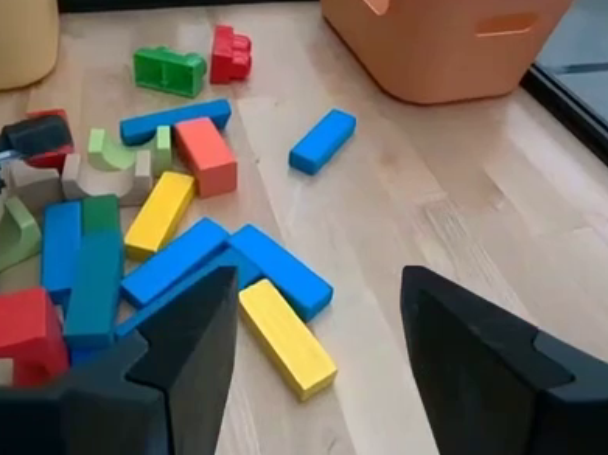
- Towing the green block at [170, 72] and the yellow block at [305, 365] away from the lens together, is the yellow block at [305, 365] the trailing one?
- yes
- To move the yellow block at [305, 365] onto the spot of the green block at [170, 72] by the shortest path, which way does it go in the image, left or right?
- left
- If you walked around to the far side and faced the camera, would the green block at [170, 72] be on your right or left relative to the yellow block at [305, 365]?
- right
- If the image is read out row by row starting from the top, is the yellow block at [305, 365] reached after the green block at [170, 72]?
- yes
- If a perception system reported the red block at [232, 45]'s side relative to the gripper in the camera view without error, which side would it report, left or right?
- left
